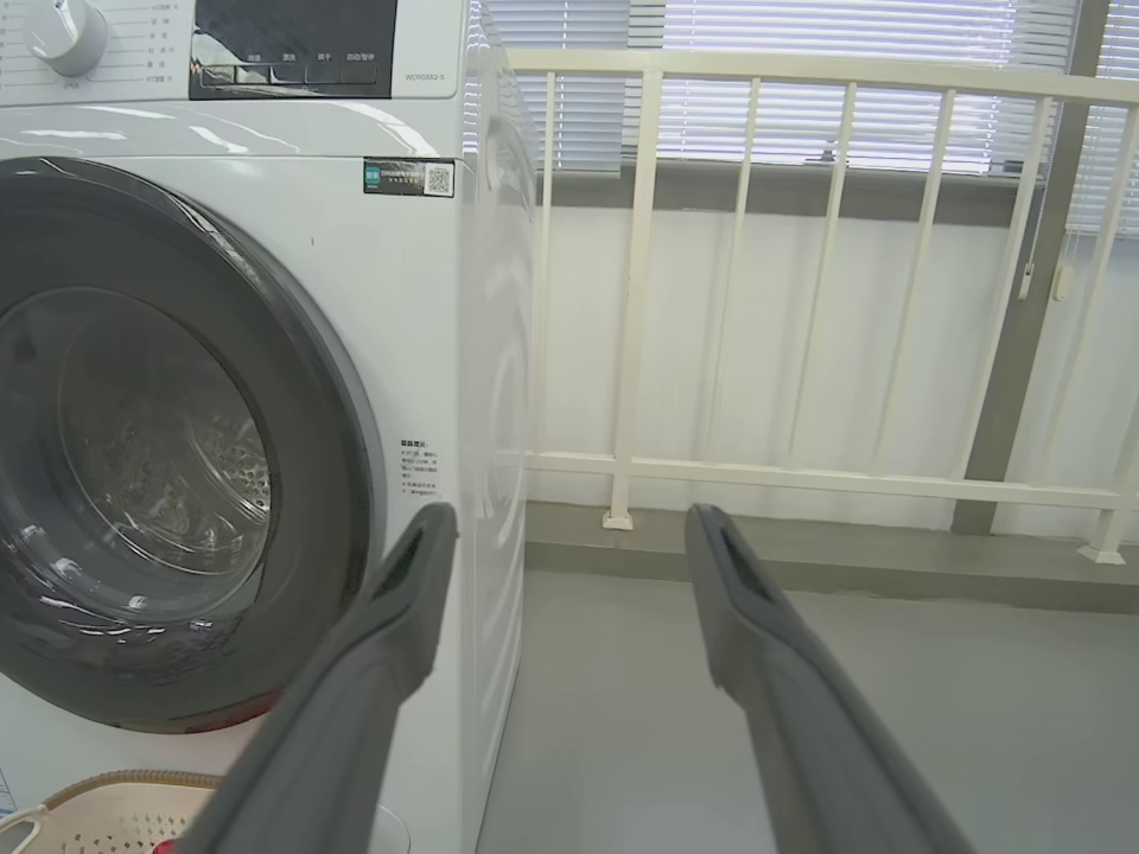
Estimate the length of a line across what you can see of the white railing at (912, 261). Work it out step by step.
Real size ≈ 92.1 cm
Edge pixels: (897, 494), (925, 65)
Size in the image = sqrt((925 - 897)^2 + (494 - 65)^2) = 430 px
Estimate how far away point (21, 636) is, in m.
0.53
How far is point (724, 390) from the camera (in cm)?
143.8
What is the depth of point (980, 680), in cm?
102.2
